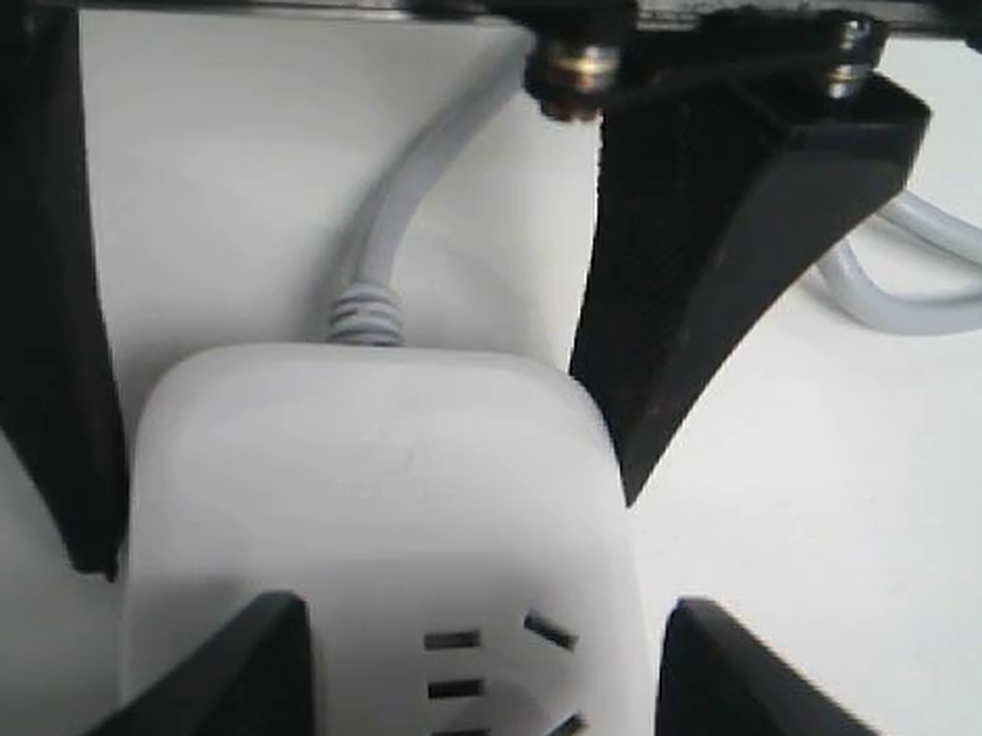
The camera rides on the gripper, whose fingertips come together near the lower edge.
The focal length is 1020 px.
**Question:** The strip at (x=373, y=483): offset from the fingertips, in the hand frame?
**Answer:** left 15 millimetres, then up 19 millimetres, then forward 29 millimetres

